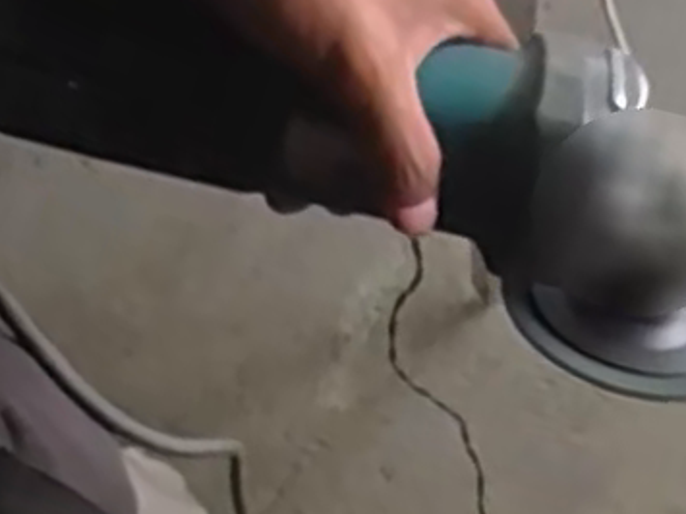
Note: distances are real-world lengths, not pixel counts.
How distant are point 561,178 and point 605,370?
0.08 metres

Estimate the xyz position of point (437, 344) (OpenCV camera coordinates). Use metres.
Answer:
(0.105, 0.097, 1.382)

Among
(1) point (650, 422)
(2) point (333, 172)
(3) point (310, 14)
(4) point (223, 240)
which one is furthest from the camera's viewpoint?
(4) point (223, 240)

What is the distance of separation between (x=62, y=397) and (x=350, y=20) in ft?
0.96

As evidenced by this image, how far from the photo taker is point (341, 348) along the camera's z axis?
1.40 m

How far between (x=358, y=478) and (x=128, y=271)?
353 mm

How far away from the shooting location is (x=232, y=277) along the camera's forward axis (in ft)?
4.70

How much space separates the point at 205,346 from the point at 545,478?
1.318ft

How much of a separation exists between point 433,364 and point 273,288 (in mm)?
203

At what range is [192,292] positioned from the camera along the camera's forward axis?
143.0cm

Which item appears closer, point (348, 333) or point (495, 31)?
point (495, 31)

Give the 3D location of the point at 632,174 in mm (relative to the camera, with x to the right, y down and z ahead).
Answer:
(90, -26, 386)

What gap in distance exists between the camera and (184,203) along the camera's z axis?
1.45 meters

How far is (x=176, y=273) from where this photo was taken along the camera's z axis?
56.55 inches

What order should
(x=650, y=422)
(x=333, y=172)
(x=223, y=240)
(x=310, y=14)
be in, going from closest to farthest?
(x=310, y=14) → (x=333, y=172) → (x=650, y=422) → (x=223, y=240)

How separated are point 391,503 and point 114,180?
0.49 meters

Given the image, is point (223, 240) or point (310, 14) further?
point (223, 240)

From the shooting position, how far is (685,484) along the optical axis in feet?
4.20

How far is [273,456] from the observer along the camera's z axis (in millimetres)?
1362

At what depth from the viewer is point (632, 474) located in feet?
4.26

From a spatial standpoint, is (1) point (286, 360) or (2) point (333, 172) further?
(1) point (286, 360)

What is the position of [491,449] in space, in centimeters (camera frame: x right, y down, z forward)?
(16.0, 20.7, 133.8)

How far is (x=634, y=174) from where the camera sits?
15.21 inches
